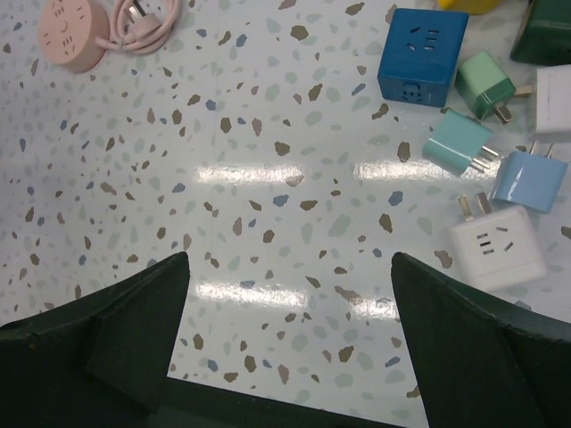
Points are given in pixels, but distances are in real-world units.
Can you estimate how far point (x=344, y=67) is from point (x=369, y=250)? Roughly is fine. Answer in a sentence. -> The Euclidean distance from point (x=369, y=250) to point (x=344, y=67) measures 19 cm.
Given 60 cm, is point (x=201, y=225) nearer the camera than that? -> yep
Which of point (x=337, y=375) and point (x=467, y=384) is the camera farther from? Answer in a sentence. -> Between point (x=337, y=375) and point (x=467, y=384), the object deeper in the scene is point (x=337, y=375).
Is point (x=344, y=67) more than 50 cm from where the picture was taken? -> nope
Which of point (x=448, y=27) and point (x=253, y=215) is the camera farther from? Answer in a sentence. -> Depth comparison of point (x=448, y=27) and point (x=253, y=215): the farther is point (x=253, y=215).
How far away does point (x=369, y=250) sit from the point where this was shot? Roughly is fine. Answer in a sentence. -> Seen from the camera, point (x=369, y=250) lies at a depth of 35 cm.
